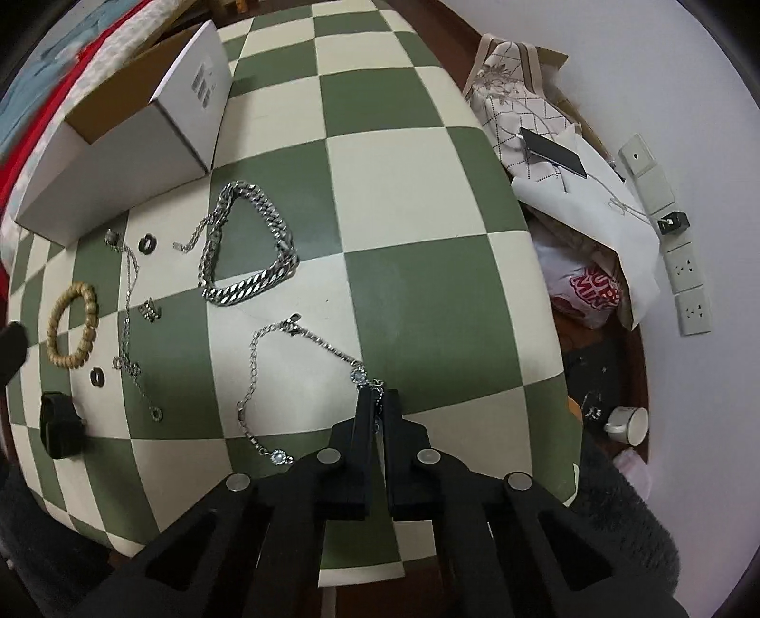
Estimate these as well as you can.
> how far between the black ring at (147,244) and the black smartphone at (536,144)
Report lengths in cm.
58.8 centimetres
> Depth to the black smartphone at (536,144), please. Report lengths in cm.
41.1 centimetres
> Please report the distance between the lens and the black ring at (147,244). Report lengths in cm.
13.2 centimetres
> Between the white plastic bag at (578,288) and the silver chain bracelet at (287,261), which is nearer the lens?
the silver chain bracelet
